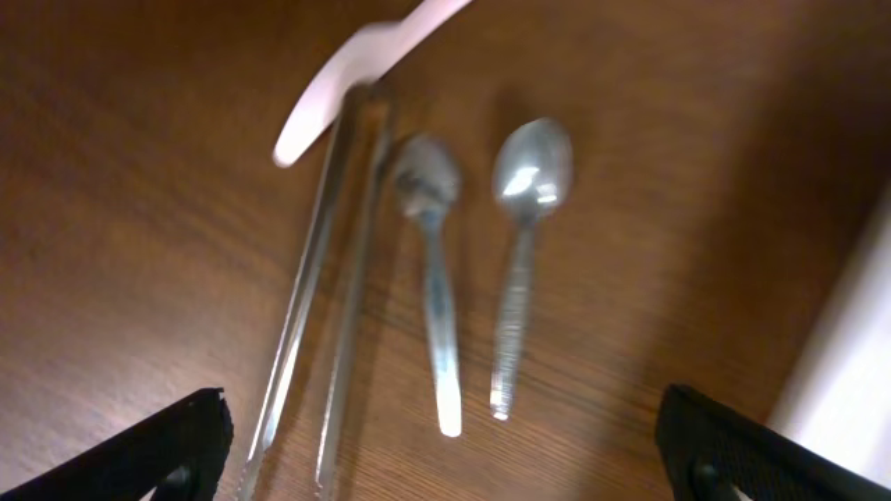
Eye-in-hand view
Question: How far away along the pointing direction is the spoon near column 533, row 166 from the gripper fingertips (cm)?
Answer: 10.2

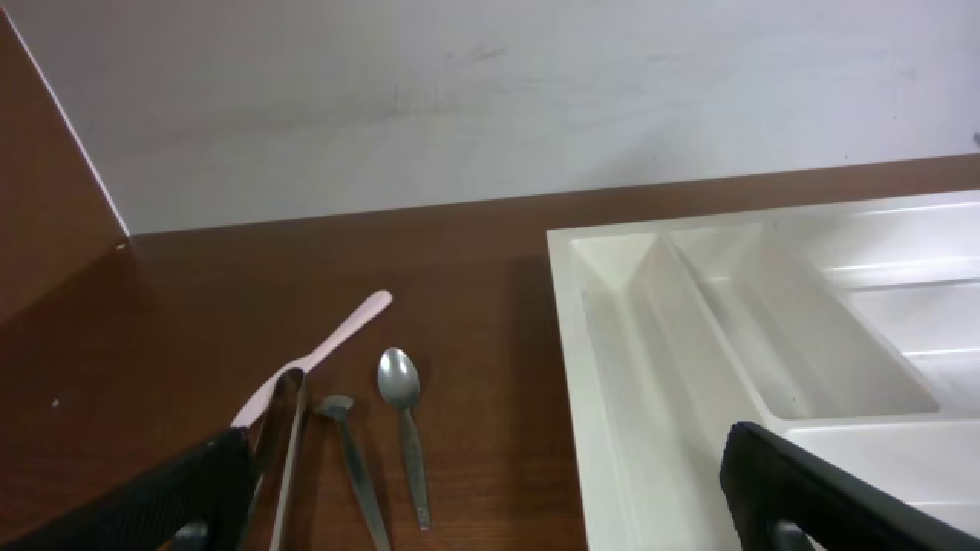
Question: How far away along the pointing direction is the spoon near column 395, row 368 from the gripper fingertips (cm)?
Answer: 20.0

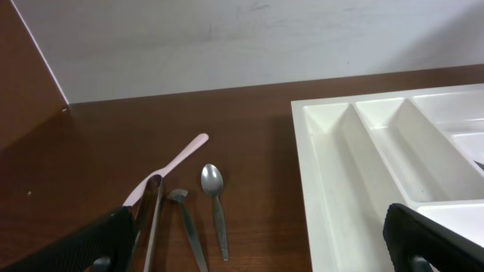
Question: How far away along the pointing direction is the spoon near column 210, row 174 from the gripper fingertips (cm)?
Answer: 20.0

